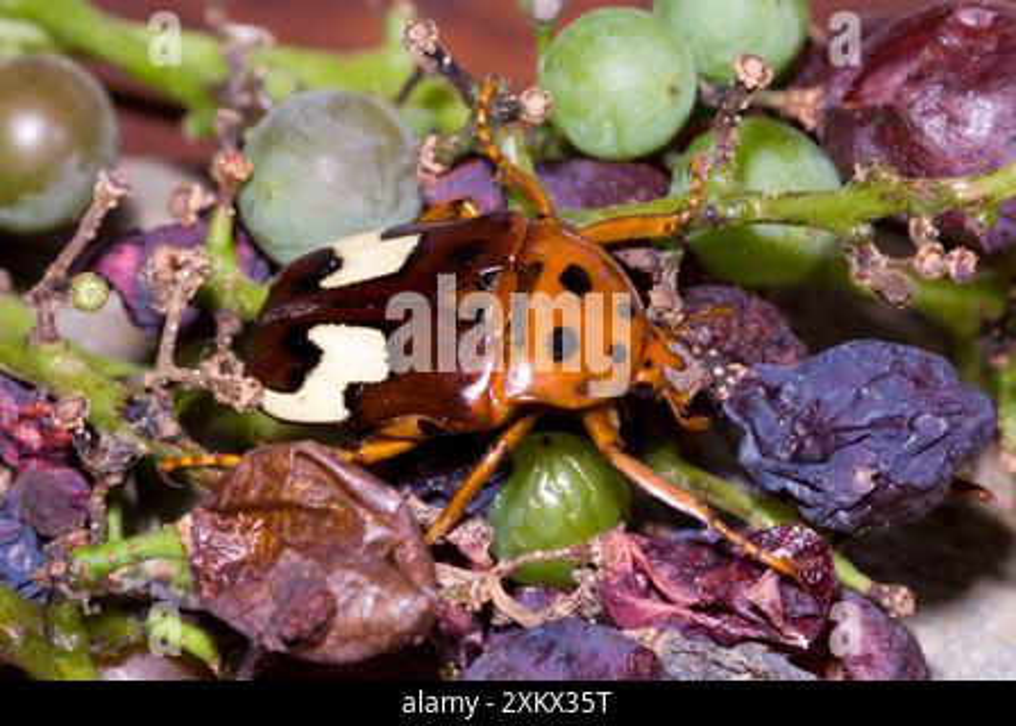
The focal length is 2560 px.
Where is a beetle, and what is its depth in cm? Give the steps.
Location: (497, 393)
Endpoints: (261, 316), (688, 361)
Apparent span = sqrt((688 - 261)**2 + (361 - 316)**2) = 429 px
Real span ~ 2.3 cm
Distance from the camera = focal length * real span / apparent span = 2560 * 2.3 / 429 = 13.7 cm
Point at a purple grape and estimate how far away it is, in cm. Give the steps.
Location: (858, 432)
Endpoints: (742, 434), (992, 429)
Apparent span = sqrt((992 - 742)**2 + (434 - 429)**2) = 250 px
Real span ~ 1.3 cm
Distance from the camera = focal length * real span / apparent span = 2560 * 1.3 / 250 = 13.3 cm
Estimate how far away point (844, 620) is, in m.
0.135
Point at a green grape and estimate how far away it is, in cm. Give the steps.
Location: (327, 173)
Endpoints: (241, 216), (407, 132)
Apparent span = sqrt((407 - 241)**2 + (216 - 132)**2) = 186 px
Real span ~ 1.0 cm
Distance from the camera = focal length * real span / apparent span = 2560 * 1.0 / 186 = 13.8 cm
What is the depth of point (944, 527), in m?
0.158
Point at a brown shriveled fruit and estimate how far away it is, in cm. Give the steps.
Location: (311, 556)
Endpoints: (202, 504), (434, 615)
Apparent span = sqrt((434 - 202)**2 + (615 - 504)**2) = 257 px
Real span ~ 1.2 cm
Distance from the camera = focal length * real span / apparent span = 2560 * 1.2 / 257 = 12.0 cm
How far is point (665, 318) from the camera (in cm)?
13.9
